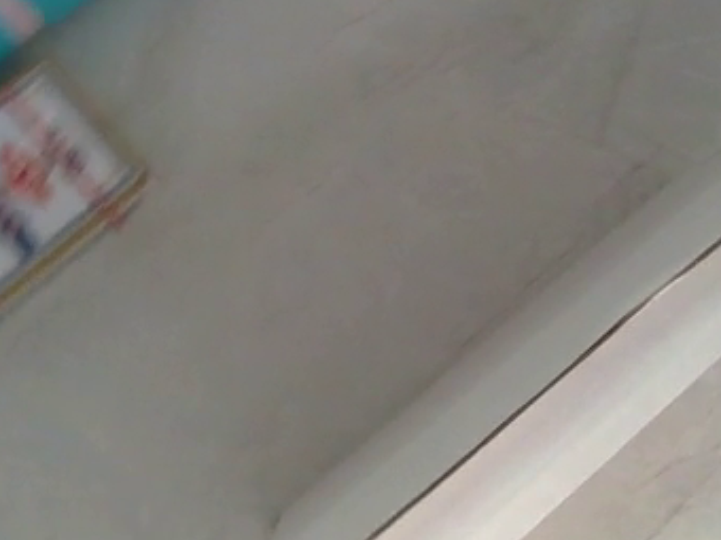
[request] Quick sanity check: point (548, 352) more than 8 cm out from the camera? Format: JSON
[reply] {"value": true}
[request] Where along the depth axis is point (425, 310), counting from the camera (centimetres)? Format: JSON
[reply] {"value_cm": 30.9}
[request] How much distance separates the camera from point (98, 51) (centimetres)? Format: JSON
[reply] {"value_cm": 31.2}
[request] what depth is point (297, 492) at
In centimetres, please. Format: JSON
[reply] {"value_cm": 29.4}
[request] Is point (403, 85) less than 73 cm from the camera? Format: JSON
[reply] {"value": true}
